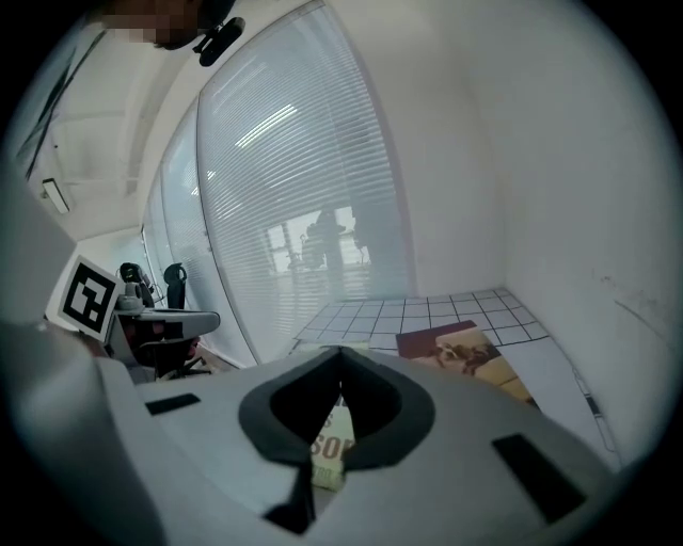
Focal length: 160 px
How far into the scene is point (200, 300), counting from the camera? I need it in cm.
116.5 cm

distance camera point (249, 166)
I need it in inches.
23.3 in

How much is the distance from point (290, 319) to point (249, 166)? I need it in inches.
29.1 in

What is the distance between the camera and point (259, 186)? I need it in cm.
60.0 cm

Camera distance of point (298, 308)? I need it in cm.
70.0 cm

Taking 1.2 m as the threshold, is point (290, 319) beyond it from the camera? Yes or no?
No

